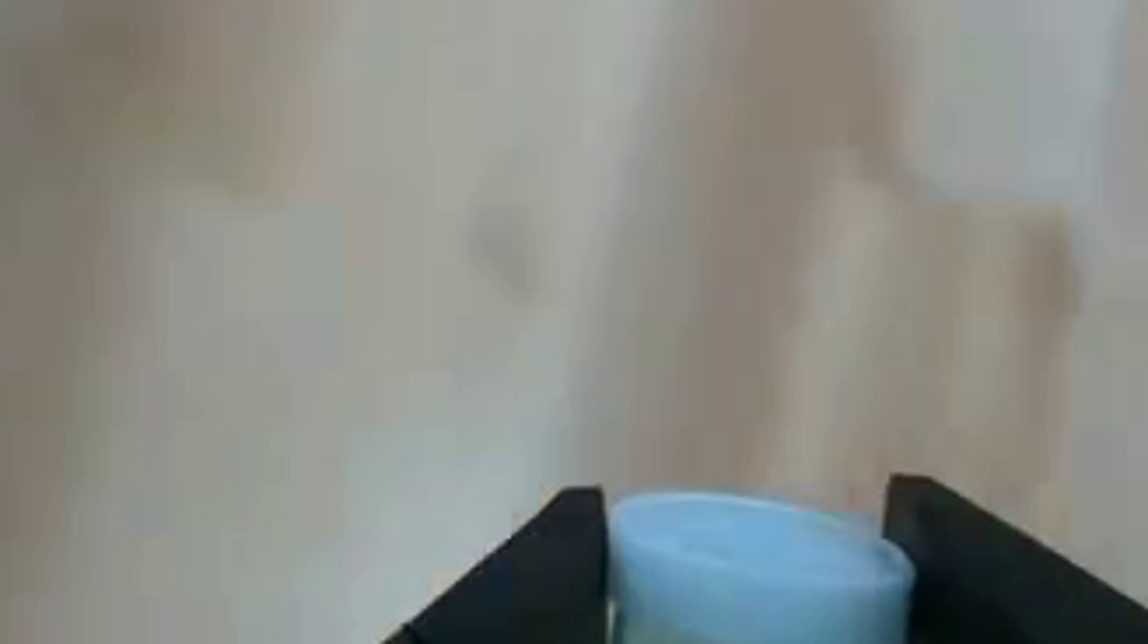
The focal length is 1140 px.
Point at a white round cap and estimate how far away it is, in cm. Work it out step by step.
Position in the image: (768, 575)
Opposite edges: (611, 555), (909, 598)
Span in the image = √((909 − 611)² + (598 − 555)²) = 301 px
Physical span ≈ 2.4 cm
Distance = focal length × physical span / span in the image = 1140 × 2.4 / 301 = 9.1 cm
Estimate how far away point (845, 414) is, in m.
0.194
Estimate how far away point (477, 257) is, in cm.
20.4
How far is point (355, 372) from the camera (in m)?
0.203
